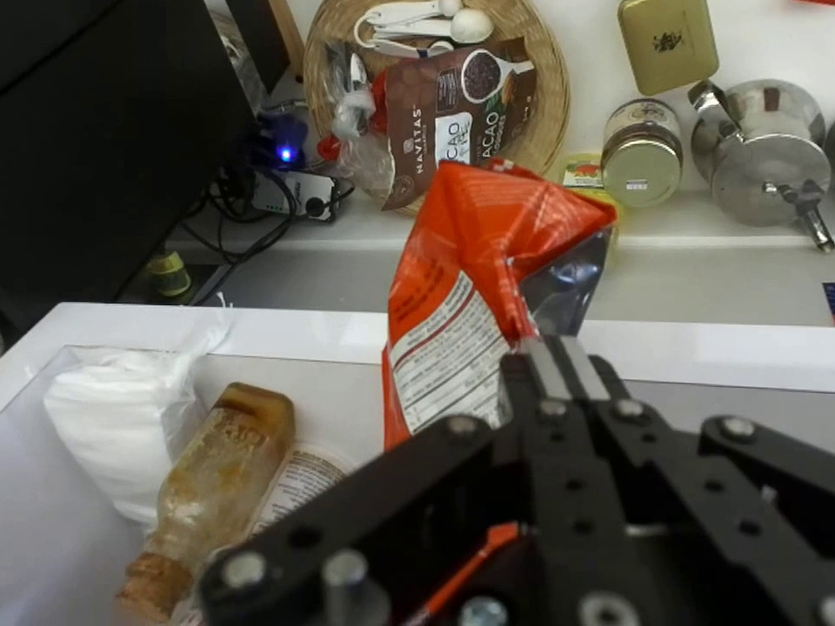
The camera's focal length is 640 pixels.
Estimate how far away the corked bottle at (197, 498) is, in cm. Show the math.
Real size ~ 4.7 cm
Endpoints: (165, 481), (247, 526)
Apparent size = sqrt((247 - 165)**2 + (526 - 481)**2) = 94 px
Depth = focal length * real size / apparent size = 640 * 4.7 / 94 = 32.0 cm
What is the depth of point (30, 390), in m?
0.352
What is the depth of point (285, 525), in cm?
9.5
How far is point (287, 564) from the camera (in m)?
0.087
